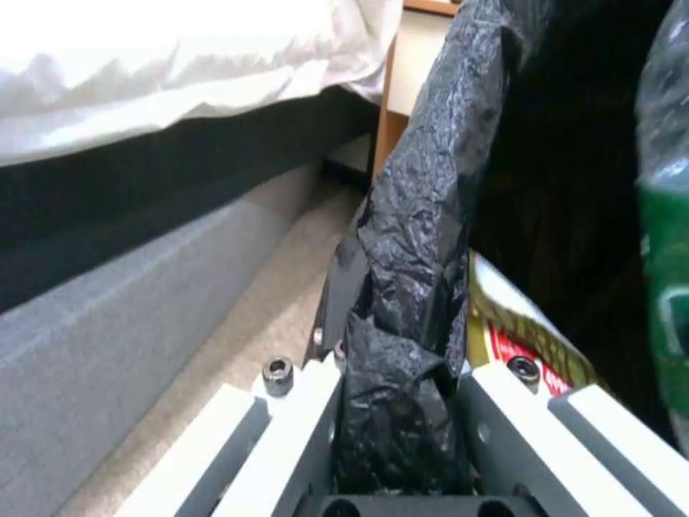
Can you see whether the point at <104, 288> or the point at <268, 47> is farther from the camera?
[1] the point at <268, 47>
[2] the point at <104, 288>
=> [1]
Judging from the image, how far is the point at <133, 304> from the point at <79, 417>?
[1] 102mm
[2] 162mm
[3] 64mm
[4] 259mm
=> [1]
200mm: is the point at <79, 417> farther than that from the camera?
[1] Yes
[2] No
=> [1]
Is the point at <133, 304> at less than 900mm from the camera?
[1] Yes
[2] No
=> [1]
